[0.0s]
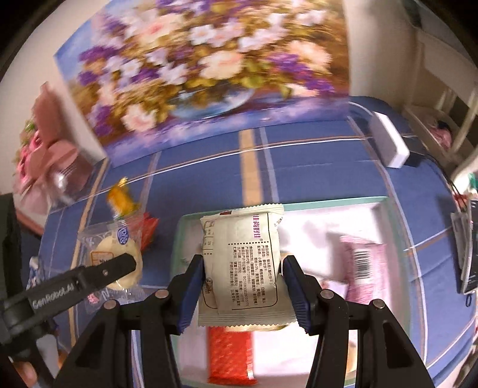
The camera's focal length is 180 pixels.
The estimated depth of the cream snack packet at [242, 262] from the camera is 110 millimetres.
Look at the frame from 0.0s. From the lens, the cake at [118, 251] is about 139 millimetres away.
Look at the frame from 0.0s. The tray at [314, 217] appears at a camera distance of 231 millimetres.
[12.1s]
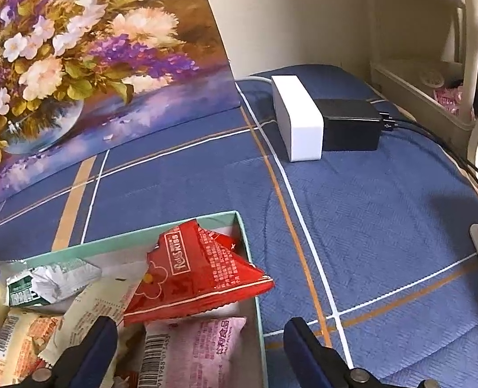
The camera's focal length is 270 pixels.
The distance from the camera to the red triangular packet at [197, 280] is 123 millimetres.
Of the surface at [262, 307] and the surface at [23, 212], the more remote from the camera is the surface at [23, 212].
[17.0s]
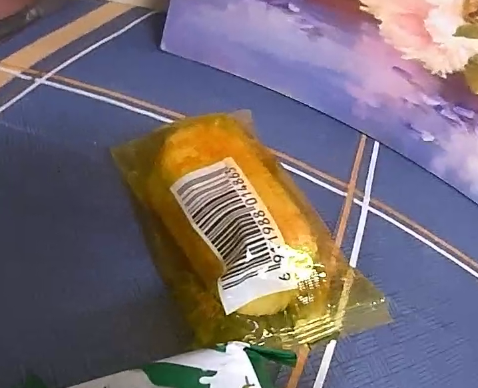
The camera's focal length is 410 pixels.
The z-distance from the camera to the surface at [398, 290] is 176 millimetres.
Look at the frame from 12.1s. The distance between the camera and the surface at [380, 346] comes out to 127 millimetres.
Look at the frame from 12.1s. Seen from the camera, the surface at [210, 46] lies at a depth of 303 millimetres.
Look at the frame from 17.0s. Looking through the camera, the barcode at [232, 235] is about 124 millimetres away.
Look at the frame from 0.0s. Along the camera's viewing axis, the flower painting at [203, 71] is 247 millimetres out.
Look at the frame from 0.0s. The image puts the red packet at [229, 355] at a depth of 162 millimetres.
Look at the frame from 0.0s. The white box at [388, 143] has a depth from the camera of 225 millimetres.
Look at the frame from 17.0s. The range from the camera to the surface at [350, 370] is 141 millimetres.
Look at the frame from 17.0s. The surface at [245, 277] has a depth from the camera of 118 millimetres.
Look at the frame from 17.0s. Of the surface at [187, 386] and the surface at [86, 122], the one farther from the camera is the surface at [86, 122].
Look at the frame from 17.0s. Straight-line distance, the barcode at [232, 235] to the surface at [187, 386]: 50 millimetres.
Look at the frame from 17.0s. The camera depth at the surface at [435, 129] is 242 millimetres.
